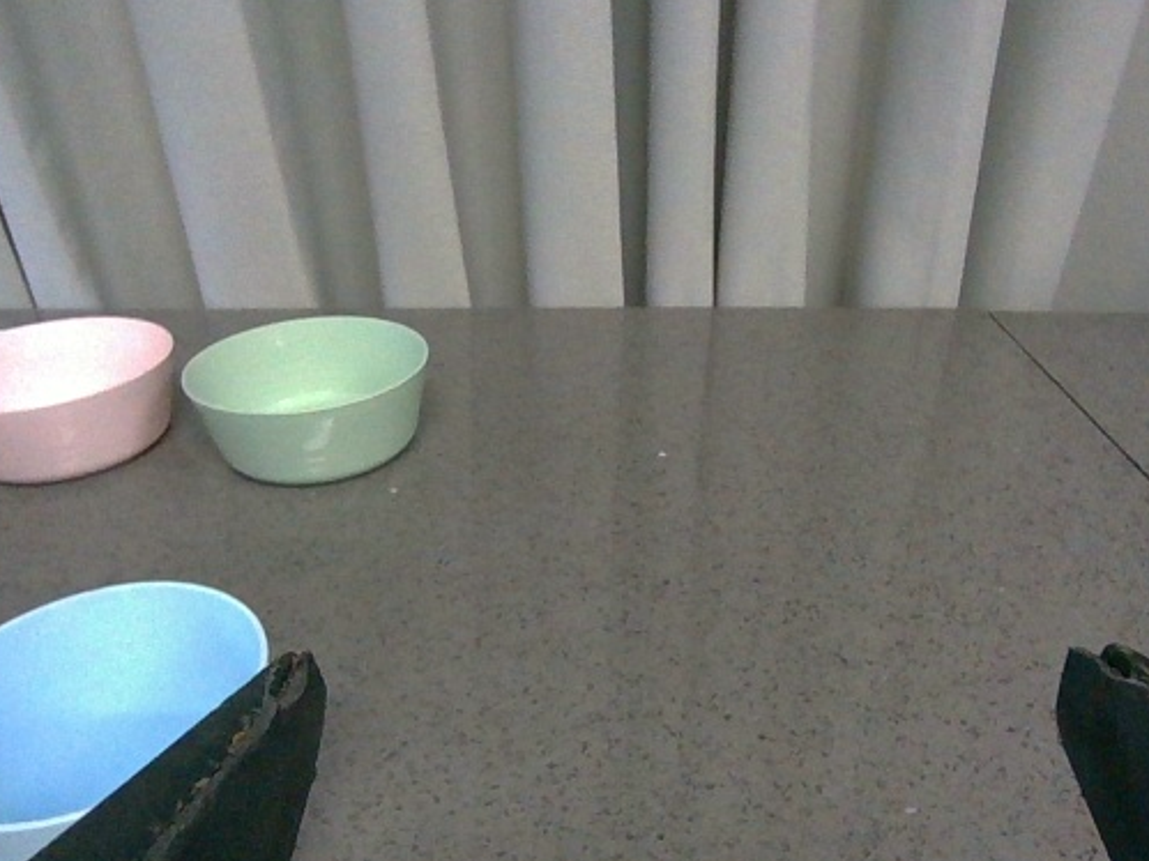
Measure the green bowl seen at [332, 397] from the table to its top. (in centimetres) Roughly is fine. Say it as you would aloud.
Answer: five centimetres
